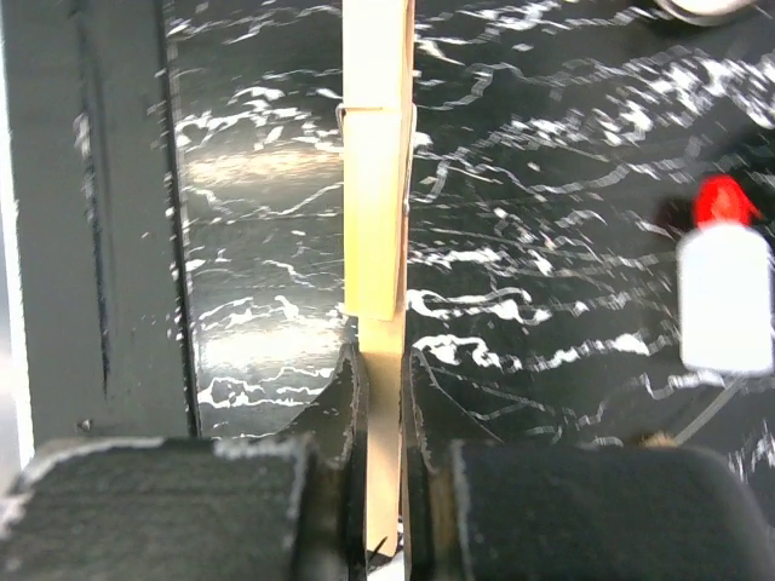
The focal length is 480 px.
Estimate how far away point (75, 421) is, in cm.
36.4
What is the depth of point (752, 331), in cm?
34.5
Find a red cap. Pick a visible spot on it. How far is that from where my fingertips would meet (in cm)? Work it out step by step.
Where the fingertips would meet: pixel (386, 357), depth: about 14.9 cm
Red cap: pixel (722, 200), depth: about 36.2 cm
Ahead = object depth - fingertip depth = 36.2 - 14.9 = 21.3 cm
Right of the fingertips: about 25.7 cm
Down from the fingertips: about -9.3 cm
Distance = sqrt(ahead^2 + right^2 + down^2) = sqrt(21.3^2 + 25.7^2 + (-9.3)^2) = 34.7 cm
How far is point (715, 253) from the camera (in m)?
0.357
